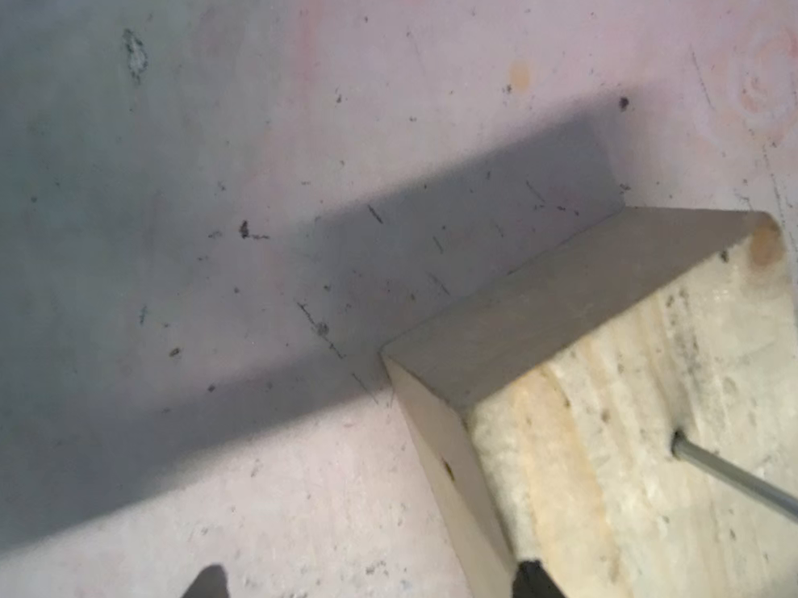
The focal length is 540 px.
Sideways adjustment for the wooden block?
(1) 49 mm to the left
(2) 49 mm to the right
2
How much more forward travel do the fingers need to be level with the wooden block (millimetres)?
21 mm
